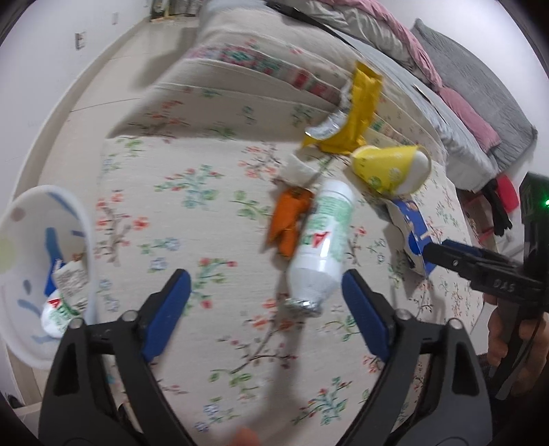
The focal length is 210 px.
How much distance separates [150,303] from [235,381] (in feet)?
0.29

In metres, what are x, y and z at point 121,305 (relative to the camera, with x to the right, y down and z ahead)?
(-0.097, 0.060, 0.109)

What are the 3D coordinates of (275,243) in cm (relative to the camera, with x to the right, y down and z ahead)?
(0.7, 2.2, 16.7)

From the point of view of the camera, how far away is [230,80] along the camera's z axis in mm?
161

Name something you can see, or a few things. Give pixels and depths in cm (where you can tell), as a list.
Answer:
- white bottle (322,244): 14.0 cm
- white tissue (299,167): 16.9 cm
- orange wrapper (288,219): 16.3 cm
- white wall (41,69)
- floral cushion (192,219): 15.5 cm
- white bin (41,260)

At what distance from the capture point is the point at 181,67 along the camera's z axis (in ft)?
0.49

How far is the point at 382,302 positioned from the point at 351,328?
96 millimetres

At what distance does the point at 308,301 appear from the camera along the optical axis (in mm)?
124

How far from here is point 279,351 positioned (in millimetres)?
129

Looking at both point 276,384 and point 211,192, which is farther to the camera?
point 211,192

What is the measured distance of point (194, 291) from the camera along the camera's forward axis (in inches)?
5.19

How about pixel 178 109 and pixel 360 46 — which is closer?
pixel 178 109

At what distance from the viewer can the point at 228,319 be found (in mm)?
130

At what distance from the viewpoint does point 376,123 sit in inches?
10.00

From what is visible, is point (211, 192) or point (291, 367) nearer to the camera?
point (291, 367)

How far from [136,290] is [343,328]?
160mm

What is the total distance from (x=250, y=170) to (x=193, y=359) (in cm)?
16.4

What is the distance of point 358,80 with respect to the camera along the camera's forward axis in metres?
0.19
